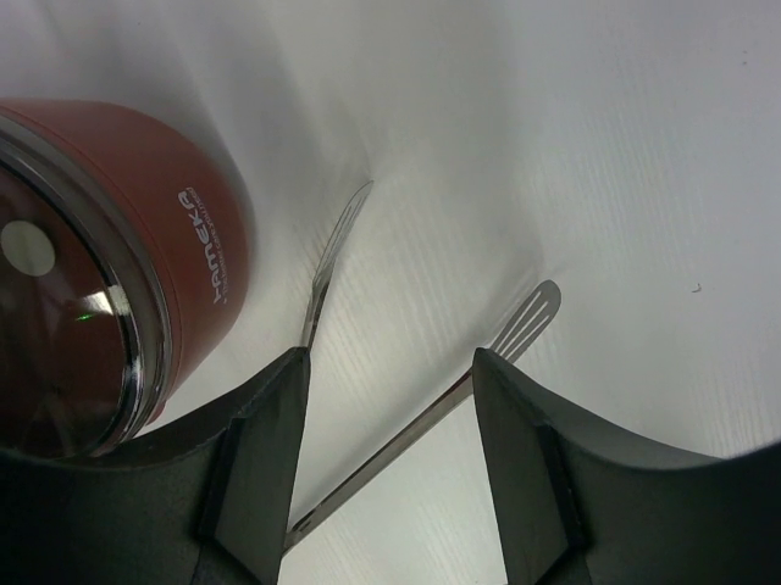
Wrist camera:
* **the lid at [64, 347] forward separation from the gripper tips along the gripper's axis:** 2 centimetres.
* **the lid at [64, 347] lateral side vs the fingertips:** Left.
